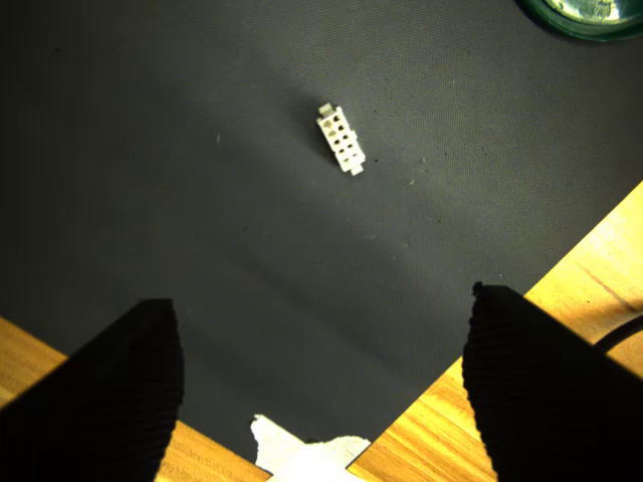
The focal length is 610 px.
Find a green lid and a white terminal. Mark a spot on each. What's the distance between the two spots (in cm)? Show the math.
Green lid: pixel (601, 20), depth ≈ 22.0 cm
White terminal: pixel (343, 140), depth ≈ 22.9 cm
Difference in the image plane ≈ 10.1 cm
Depth difference = 22.9 - 22.0 = 0.9 cm
Total distance = √(difference in the image plane² + depth difference²) = √(10.1² + 0.9²) = 10.1 cm
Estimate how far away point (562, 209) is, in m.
0.246
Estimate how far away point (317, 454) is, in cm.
28.4
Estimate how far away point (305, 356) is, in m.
0.268
